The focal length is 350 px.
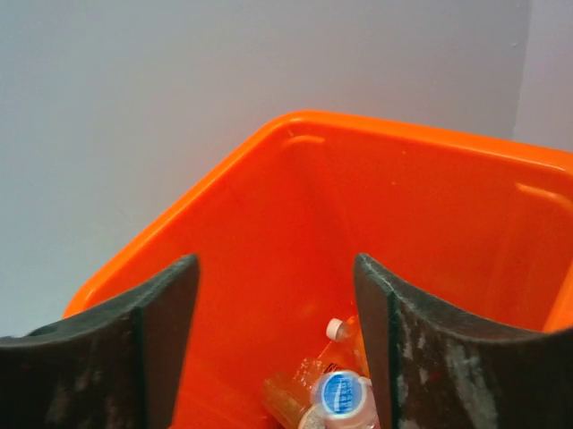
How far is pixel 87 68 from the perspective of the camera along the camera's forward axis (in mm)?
336

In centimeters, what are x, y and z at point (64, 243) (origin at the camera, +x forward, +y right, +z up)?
(45.6, -29.5, -3.5)

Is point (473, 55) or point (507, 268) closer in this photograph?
point (507, 268)

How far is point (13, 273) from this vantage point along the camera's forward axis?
46.8 centimetres

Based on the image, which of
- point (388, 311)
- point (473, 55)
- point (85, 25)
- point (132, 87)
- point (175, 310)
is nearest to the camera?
point (388, 311)

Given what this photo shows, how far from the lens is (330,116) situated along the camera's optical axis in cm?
34.2

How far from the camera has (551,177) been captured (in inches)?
8.75

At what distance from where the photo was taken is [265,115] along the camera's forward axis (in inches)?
16.03

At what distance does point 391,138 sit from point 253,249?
0.176 metres

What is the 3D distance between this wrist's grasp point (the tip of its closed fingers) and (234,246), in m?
0.209

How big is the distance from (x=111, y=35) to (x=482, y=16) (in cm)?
39.2

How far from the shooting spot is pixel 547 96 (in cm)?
40.4

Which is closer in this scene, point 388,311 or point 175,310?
point 388,311

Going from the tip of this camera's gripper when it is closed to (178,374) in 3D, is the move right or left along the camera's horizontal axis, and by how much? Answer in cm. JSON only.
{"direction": "left", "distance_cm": 3.3}

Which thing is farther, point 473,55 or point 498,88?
point 498,88

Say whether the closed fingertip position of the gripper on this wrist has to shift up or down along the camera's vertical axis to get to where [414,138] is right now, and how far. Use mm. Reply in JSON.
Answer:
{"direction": "up", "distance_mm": 83}

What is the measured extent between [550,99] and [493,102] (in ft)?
0.226

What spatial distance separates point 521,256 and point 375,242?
0.508 ft

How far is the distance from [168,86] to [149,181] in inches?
4.84

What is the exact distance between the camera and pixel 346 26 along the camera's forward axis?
1.198 feet

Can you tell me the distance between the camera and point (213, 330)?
34.6cm

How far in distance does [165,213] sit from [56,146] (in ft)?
0.549

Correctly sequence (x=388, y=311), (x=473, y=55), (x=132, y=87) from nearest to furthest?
(x=388, y=311) → (x=132, y=87) → (x=473, y=55)

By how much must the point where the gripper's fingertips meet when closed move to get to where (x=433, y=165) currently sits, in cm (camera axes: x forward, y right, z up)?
(13.4, 12.3, 6.1)

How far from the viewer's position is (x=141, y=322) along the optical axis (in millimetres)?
92

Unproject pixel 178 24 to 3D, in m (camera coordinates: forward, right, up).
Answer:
(0.331, -0.106, 0.184)

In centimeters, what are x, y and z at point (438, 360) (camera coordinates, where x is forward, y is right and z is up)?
(6.6, 2.8, -2.7)
